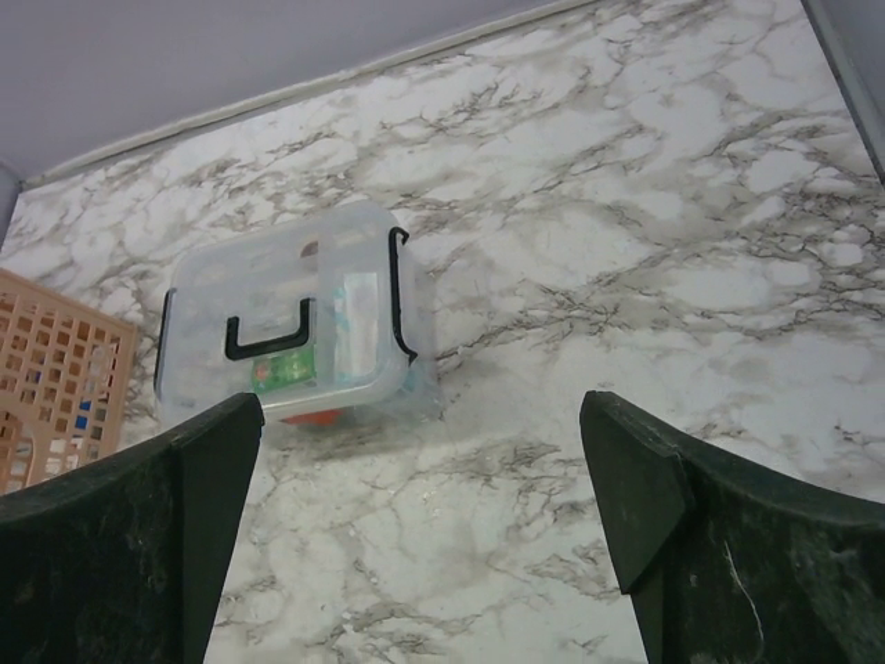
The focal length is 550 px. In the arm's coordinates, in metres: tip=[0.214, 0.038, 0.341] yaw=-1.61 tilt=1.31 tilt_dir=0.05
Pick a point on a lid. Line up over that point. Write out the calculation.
Lid: at (284, 314)
Spot straight below the gripper: (567, 511)
Error right in the image ≈ -0.193 m
Error up in the image ≈ 0.147 m
Image right, in the arm's axes = (cos(yaw), sin(yaw)) = (cos(-1.61), sin(-1.61)) = (-0.039, -0.999)
Image up, in the arm's axes = (-sin(yaw), cos(yaw)) = (0.999, -0.039)
Move = error right × image right + error up × image up = -0.193 × (-0.039, -0.999) + 0.147 × (0.999, -0.039) = (0.154, 0.187) m
Target = tip + move = (0.214, 0.038) + (0.154, 0.187) = (0.368, 0.225) m
Distance to move = √(0.154² + 0.187²) = 0.242 m
Lined up before moving (within 0.02 m)? 0.242 ≥ 0.02, so no
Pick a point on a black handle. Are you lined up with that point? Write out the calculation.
Black handle: at (235, 352)
Spot straight below the gripper: (567, 511)
Error right in the image ≈ -0.233 m
Error up in the image ≈ 0.120 m
Image right, in the arm's axes = (cos(yaw), sin(yaw)) = (cos(-1.61), sin(-1.61)) = (-0.039, -0.999)
Image up, in the arm's axes = (-sin(yaw), cos(yaw)) = (0.999, -0.039)
Move = error right × image right + error up × image up = -0.233 × (-0.039, -0.999) + 0.120 × (0.999, -0.039) = (0.129, 0.228) m
Target = tip + move = (0.214, 0.038) + (0.129, 0.228) = (0.343, 0.266) m
Distance to move = √(0.129² + 0.228²) = 0.262 m
Lined up (within 0.02 m)? 0.262 ≥ 0.02, so no
